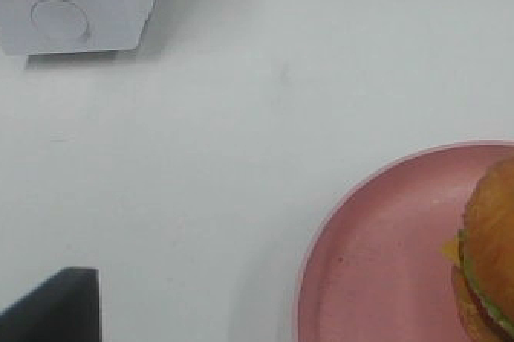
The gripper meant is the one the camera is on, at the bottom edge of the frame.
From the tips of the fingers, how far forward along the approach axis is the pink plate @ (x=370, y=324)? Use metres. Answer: 0.222
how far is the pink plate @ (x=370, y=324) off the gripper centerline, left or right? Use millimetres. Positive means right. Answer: +24
